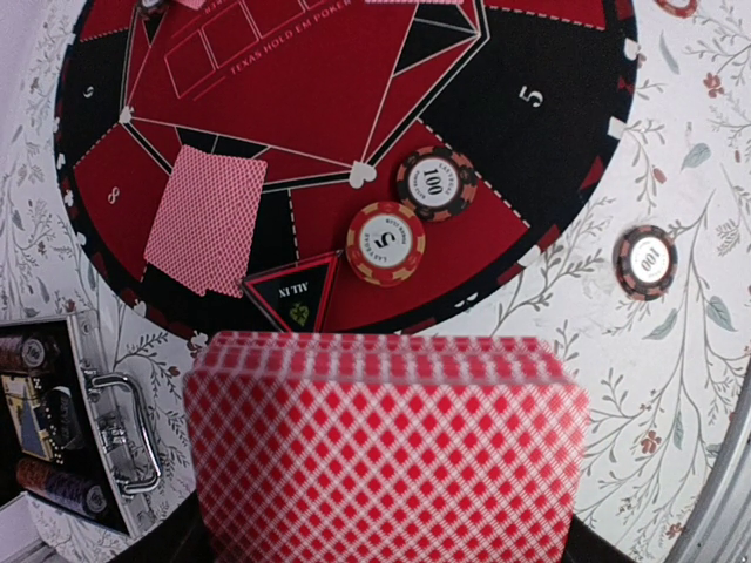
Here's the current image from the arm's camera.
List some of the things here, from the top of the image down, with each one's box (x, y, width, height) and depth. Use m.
1. round poker mat: [55, 0, 581, 337], 0.224 m
2. black poker chip: [397, 147, 82, 75], 0.206 m
3. red poker chip: [346, 202, 80, 85], 0.200 m
4. black poker chip: [615, 225, 63, 76], 0.190 m
5. black triangular all-in marker: [243, 251, 98, 81], 0.231 m

